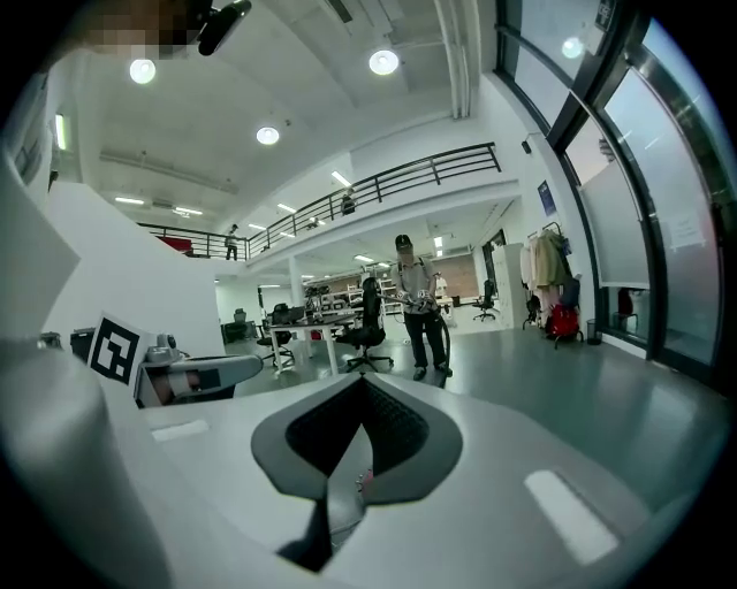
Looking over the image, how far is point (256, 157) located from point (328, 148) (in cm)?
220.7

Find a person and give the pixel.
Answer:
[417,304]

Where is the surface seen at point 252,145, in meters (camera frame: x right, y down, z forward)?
(-3.086, -3.886, 3.355)

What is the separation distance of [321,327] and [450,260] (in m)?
5.64

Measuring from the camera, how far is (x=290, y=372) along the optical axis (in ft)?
7.54

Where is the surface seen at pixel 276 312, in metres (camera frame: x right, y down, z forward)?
(-1.783, 0.459, 3.189)

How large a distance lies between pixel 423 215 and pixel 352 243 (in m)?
1.78

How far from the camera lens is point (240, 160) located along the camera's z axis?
3.69 m

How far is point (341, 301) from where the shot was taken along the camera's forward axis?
393.5 centimetres

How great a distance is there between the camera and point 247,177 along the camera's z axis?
14.415 feet

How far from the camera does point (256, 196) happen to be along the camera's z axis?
16.724 feet

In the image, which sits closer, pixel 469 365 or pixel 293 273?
pixel 469 365

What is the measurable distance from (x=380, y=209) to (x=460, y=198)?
4.734 feet

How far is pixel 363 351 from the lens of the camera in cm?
215.2

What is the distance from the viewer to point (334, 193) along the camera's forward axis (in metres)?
3.76

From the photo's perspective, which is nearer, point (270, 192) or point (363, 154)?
point (363, 154)

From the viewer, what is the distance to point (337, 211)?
13.043 ft
